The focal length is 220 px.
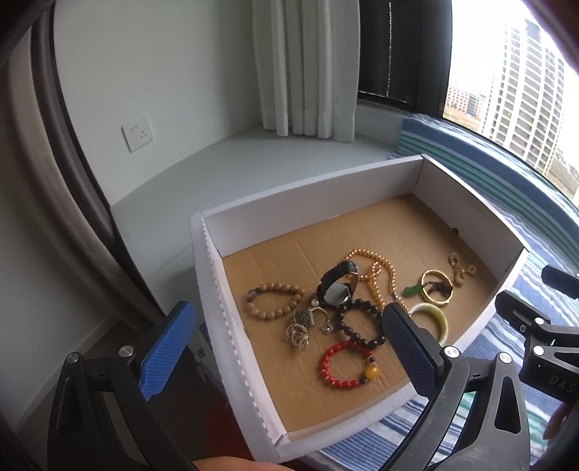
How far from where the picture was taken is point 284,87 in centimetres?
60.3

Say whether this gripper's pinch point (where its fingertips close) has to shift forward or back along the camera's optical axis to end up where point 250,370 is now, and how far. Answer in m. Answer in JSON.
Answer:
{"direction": "forward", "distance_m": 0.061}

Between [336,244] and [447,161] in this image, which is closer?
[336,244]

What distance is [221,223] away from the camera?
12.97 inches

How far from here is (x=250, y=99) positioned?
71.8cm

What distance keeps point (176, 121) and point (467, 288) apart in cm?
85.5

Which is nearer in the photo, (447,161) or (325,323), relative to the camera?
(325,323)

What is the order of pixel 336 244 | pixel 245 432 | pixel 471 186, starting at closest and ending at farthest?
1. pixel 245 432
2. pixel 336 244
3. pixel 471 186

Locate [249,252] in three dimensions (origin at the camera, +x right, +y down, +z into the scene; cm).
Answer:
(-6.5, 1.8, 37.7)

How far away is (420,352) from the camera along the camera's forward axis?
0.225 feet

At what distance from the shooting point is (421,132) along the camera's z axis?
544mm

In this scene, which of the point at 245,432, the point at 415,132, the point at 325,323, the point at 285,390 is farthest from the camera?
the point at 415,132

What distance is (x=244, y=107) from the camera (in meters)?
0.721

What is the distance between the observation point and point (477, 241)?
0.330 m

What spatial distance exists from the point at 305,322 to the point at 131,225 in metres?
0.472

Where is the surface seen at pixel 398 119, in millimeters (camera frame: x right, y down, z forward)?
(365, -401, 586)

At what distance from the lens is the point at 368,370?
0.744ft

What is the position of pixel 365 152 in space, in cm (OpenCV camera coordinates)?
(24.3, -27.5, 62.4)

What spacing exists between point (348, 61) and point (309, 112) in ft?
0.735

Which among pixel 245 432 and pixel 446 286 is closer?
pixel 245 432

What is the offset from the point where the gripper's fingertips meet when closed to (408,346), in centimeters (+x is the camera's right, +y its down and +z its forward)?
(5.2, 1.0, -5.3)

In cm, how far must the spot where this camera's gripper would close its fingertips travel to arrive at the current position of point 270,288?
19.7

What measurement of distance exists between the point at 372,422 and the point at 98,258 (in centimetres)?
62.6

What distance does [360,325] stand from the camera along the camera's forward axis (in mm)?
277

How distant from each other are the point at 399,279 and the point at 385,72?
0.760 metres

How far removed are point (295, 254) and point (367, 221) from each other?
0.159 m

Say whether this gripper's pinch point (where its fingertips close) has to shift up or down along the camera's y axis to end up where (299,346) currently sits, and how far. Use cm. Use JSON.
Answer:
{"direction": "down", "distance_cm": 9.6}
